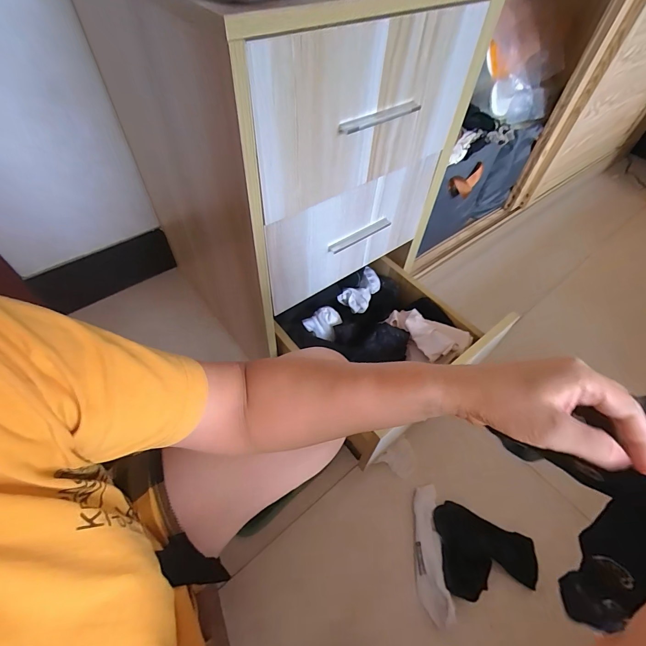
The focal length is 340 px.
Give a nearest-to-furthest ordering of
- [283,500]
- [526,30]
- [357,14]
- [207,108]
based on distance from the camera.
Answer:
1. [357,14]
2. [207,108]
3. [283,500]
4. [526,30]

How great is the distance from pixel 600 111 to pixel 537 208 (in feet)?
1.135

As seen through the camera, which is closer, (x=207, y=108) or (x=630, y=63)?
(x=207, y=108)

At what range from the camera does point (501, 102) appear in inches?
37.04

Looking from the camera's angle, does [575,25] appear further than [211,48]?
Yes

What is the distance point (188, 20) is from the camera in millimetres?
343

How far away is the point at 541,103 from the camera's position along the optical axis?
93.9cm

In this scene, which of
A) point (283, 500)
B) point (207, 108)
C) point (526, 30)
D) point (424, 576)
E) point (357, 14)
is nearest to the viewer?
point (357, 14)

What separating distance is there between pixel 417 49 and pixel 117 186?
0.782 metres

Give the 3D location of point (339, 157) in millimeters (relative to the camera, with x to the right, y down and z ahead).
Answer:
(22, -219, 451)

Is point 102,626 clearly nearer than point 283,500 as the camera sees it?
Yes

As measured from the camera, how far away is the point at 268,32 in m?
0.302

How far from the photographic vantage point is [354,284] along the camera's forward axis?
2.640ft

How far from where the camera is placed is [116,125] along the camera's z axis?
76.9 cm

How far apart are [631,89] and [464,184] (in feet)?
2.588

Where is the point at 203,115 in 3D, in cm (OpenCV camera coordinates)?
(-19.2, -33.5, 55.0)

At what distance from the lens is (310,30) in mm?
324

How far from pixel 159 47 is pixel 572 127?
1099 mm

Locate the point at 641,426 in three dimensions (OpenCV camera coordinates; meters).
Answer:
(0.213, 0.069, 0.228)

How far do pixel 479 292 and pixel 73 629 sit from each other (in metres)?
1.307

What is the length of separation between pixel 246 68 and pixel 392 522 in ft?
2.652

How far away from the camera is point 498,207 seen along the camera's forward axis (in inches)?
45.43

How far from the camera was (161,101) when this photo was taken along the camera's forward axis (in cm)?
59.4
